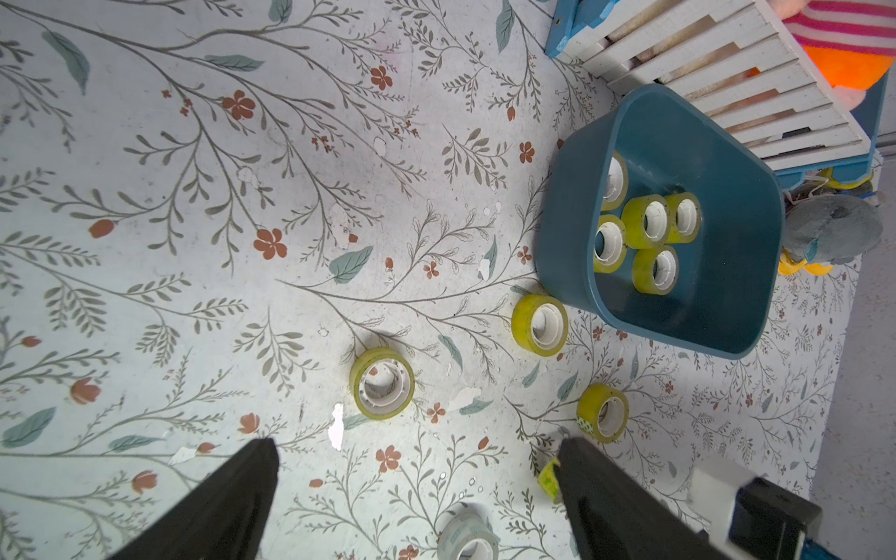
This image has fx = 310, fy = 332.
Shift the hand to face the dark teal storage box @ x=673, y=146: how much over and up or down?
1. right by 22.2cm / up by 6.0cm
2. left by 22.2cm / down by 6.0cm
3. right by 22.2cm / down by 6.0cm
4. left by 22.2cm / up by 6.0cm

1

Along the approach axis only, how far from the fingertips to the yellow roll @ x=539, y=323?
1. 16.2cm
2. 32.1cm

1

Along the gripper's forward direction, how far do the fingertips have left to the dark teal storage box?
1. 23.7cm
2. 5.3cm
3. 11.2cm
4. 50.4cm

1

If you want to line up with the yellow roll @ x=539, y=323, is it a left or a right move?
1. right
2. left

1

